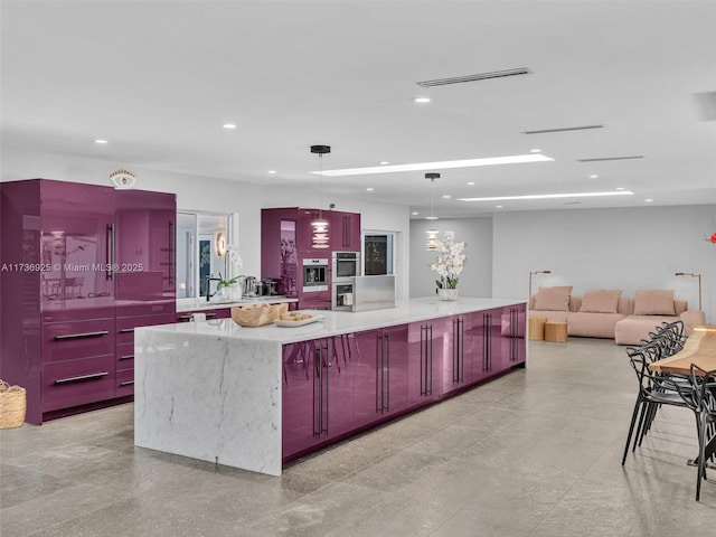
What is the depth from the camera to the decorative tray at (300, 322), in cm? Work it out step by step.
Edges: (275, 324), (321, 320)
Actual size parallel to the image plane ≈ 35.4 cm
Size in the image = √((321 − 275)² + (324 − 320)²) = 46 px
Focal length ≈ 650 px
Depth = focal length × actual size / size in the image = 650 × 35.4 / 46 = 500.2 cm
